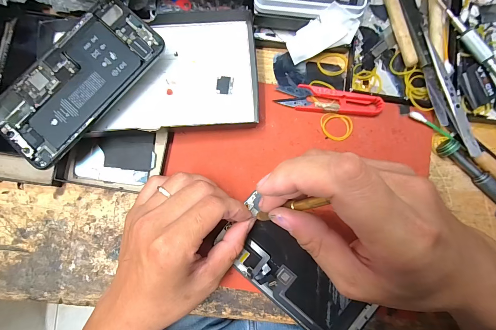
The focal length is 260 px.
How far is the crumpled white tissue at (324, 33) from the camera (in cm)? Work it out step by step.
Edge pixels: (293, 62), (362, 12)
Actual span ≈ 8.2 cm
Apparent span = √((362 - 293)² + (62 - 12)²) = 85 px
Depth = focal length × actual span / apparent span = 260 × 8.2 / 85 = 25.1 cm
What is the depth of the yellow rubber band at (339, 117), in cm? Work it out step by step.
Edge pixels: (320, 126), (353, 126)
Actual span ≈ 3.3 cm
Apparent span = 353 - 320 = 33 px
Depth = focal length × actual span / apparent span = 260 × 3.3 / 33 = 26.0 cm
